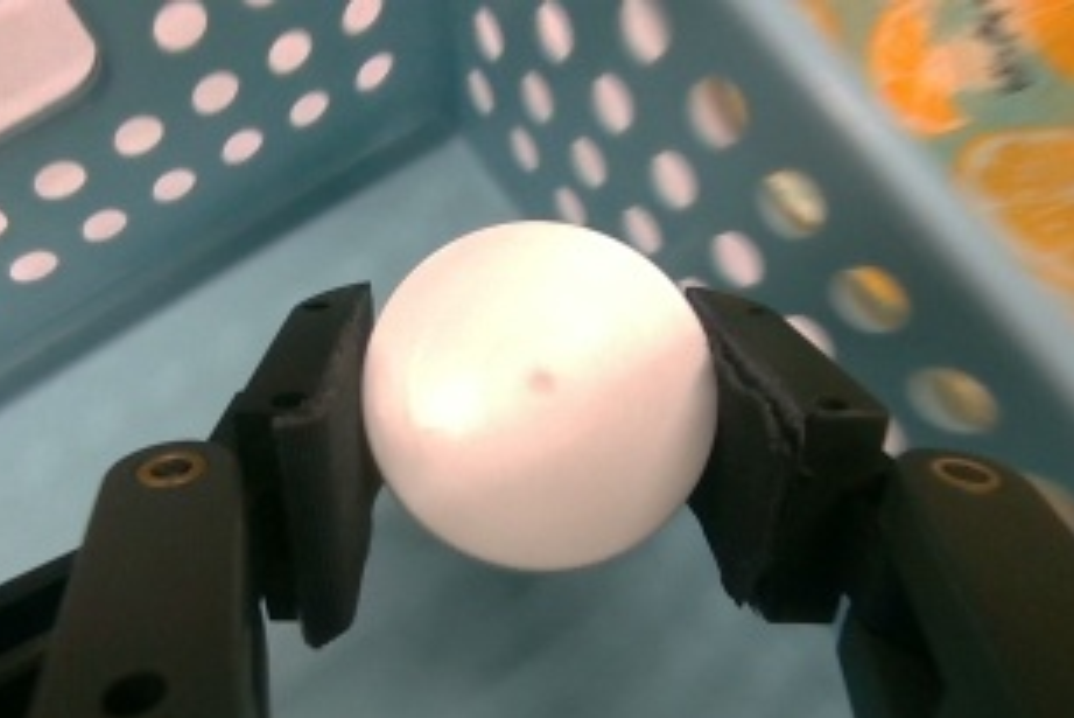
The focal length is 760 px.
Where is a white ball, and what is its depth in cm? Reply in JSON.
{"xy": [540, 390], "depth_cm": 7.7}
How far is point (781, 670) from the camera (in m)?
0.148
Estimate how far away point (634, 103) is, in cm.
11.0
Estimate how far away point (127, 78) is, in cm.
11.8
